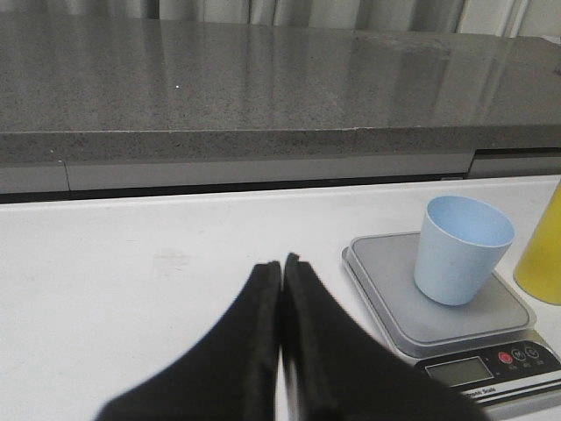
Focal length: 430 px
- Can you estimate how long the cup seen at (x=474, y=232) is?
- About 10.0 cm
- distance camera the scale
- About 38.5 cm
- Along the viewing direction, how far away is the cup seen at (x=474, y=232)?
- About 39.9 cm
